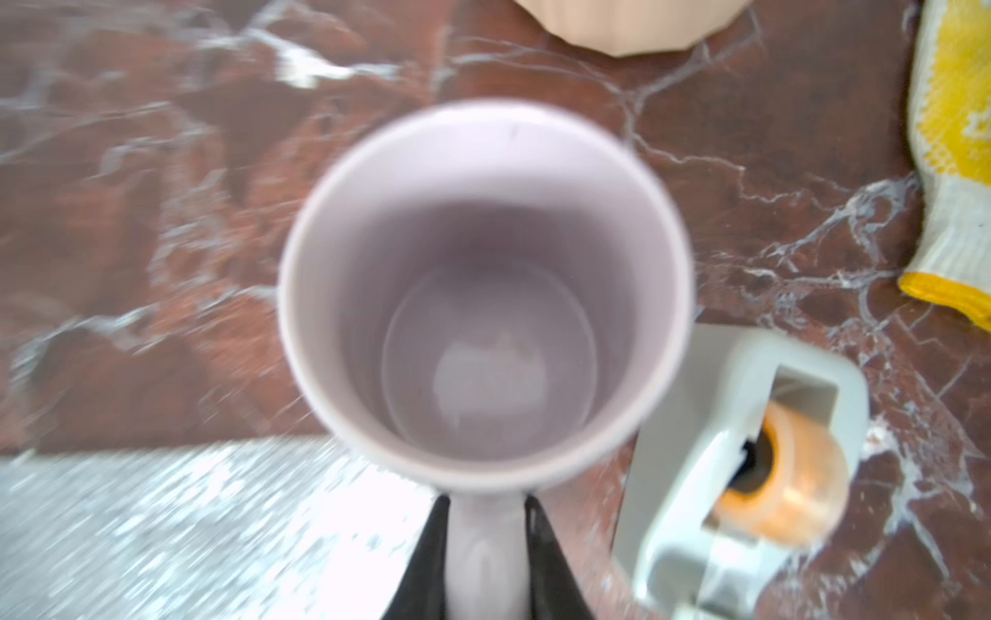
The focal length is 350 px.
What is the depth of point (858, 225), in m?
0.177
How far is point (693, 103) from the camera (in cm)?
18.4
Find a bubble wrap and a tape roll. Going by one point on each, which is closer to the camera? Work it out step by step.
Bubble wrap: at (270, 528), depth ≈ 17.6 cm
Tape roll: at (782, 502), depth ≈ 11.7 cm
Depths: 11.7 < 17.6
Answer: tape roll
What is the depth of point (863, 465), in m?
0.170
